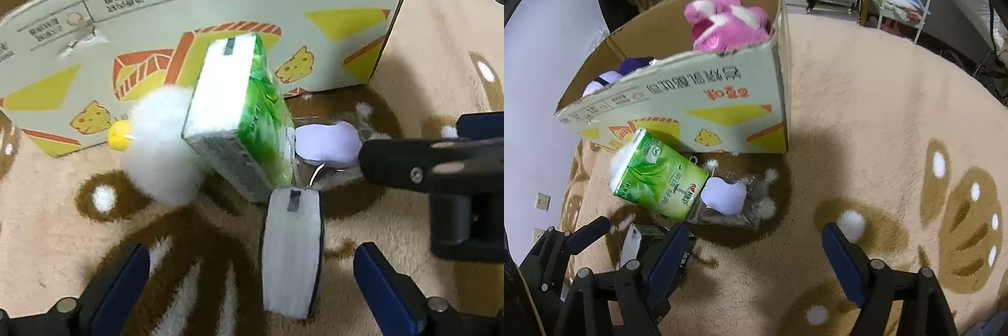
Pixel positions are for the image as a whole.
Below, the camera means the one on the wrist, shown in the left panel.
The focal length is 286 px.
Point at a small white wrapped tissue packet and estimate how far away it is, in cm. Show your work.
Pixel: (293, 254)
Edge pixels: (260, 252), (322, 254)
Apparent span = sqrt((322 - 260)^2 + (254 - 252)^2) = 62 px
Physical span ≈ 2.1 cm
Distance = focal length * physical span / apparent span = 286 * 2.1 / 62 = 9.7 cm
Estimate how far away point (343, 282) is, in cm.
14.8
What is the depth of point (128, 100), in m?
0.149
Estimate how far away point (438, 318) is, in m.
0.060
